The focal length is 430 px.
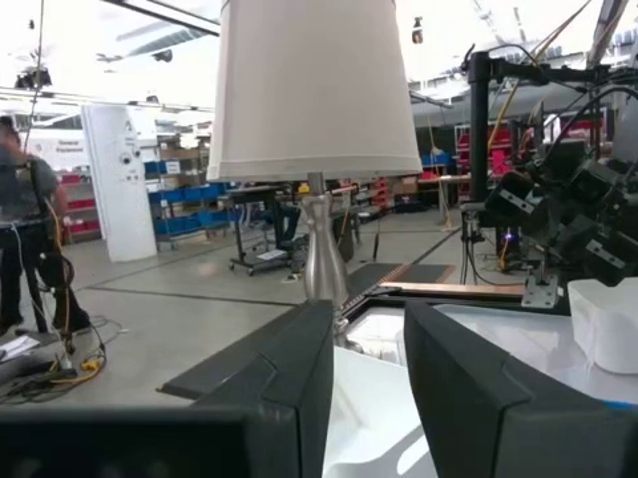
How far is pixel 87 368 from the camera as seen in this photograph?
290.3 centimetres

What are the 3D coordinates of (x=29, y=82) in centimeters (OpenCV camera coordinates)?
(-360.9, -195.1, 544.5)

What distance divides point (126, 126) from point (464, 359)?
6.182 meters

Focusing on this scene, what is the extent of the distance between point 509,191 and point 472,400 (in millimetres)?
540

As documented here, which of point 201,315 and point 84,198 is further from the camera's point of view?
point 84,198

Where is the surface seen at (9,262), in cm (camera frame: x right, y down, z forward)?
(-239.3, 18.1, 336.9)

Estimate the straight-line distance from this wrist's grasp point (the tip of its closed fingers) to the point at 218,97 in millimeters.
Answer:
433

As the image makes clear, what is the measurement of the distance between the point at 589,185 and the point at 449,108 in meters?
5.279

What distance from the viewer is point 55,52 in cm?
549.8

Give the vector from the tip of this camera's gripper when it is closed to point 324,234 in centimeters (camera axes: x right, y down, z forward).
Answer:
(-0.5, -2.6, 42.9)

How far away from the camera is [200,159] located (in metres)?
6.171

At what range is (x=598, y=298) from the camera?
0.520m

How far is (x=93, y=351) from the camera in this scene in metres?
3.169

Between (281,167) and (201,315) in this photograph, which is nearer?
(281,167)

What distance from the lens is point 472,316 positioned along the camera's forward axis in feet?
2.030

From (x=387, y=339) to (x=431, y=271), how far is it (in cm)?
288.2

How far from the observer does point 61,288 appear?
3.250m

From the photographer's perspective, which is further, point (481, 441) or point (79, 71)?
point (79, 71)

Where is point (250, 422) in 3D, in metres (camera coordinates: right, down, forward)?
(-0.006, 0.015, 0.036)

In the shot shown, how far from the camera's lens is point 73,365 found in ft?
9.786

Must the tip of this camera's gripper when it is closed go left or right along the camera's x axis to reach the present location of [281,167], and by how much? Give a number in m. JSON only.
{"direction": "left", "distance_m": 0.051}

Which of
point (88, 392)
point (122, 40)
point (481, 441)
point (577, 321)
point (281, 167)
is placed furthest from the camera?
point (122, 40)

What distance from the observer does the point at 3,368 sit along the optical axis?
2.960 metres

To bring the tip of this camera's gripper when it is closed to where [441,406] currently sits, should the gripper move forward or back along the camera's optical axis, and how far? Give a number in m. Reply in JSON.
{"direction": "back", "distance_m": 0.031}

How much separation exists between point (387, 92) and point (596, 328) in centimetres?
35.3

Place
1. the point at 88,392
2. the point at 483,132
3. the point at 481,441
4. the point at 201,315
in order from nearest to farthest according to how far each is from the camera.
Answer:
the point at 481,441 < the point at 483,132 < the point at 88,392 < the point at 201,315

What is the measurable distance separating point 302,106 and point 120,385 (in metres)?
2.683
